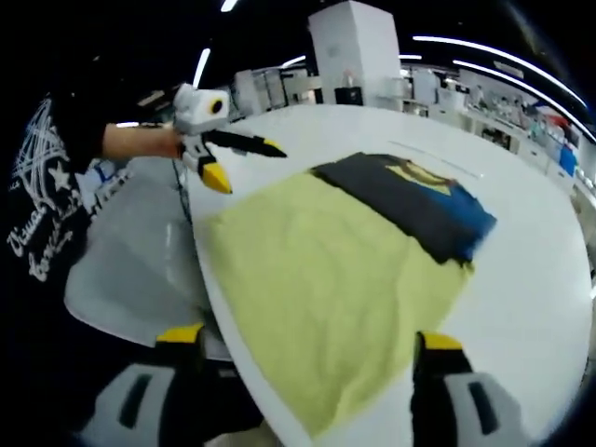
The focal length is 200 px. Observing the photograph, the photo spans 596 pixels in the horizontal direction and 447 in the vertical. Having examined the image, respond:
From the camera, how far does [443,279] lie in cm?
17.8

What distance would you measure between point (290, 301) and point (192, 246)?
22.4 cm

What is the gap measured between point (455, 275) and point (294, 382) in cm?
20.6

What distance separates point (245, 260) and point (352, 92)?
8.202 feet

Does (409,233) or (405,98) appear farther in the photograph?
(405,98)

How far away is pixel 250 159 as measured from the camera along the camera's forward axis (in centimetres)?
54.2

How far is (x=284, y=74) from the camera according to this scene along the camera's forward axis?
13.122 feet

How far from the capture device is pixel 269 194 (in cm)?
36.2

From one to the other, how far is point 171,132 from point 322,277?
1.041 feet

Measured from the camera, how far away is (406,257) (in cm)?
21.0

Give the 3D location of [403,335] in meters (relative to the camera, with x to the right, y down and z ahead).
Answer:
(0.089, 0.089, 0.148)

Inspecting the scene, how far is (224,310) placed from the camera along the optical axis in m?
0.201

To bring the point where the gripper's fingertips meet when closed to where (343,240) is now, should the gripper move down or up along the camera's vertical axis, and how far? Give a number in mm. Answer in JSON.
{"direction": "up", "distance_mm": 53}

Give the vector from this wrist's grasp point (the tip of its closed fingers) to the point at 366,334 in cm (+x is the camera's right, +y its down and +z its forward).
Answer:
(4.4, 3.2, 3.1)

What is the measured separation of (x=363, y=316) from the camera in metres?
0.173

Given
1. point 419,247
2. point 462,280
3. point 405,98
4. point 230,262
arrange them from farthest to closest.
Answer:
point 405,98 > point 230,262 > point 419,247 > point 462,280

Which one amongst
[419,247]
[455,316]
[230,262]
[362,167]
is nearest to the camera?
[455,316]

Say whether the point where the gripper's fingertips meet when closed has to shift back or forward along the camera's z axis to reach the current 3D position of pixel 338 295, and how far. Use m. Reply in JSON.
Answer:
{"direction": "forward", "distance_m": 0.067}

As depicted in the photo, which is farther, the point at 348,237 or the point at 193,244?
the point at 193,244

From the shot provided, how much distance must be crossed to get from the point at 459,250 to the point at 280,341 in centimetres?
23.4

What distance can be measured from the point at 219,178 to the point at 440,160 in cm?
50.5

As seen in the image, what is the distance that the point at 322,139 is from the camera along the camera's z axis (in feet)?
1.894

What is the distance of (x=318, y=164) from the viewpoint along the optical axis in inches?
16.85

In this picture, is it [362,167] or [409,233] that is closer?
[409,233]

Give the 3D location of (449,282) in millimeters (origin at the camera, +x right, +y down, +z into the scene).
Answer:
(160, 49, 174)

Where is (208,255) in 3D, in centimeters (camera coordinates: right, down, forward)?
(-15.0, 2.5, 27.0)

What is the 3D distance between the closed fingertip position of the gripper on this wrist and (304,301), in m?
0.071
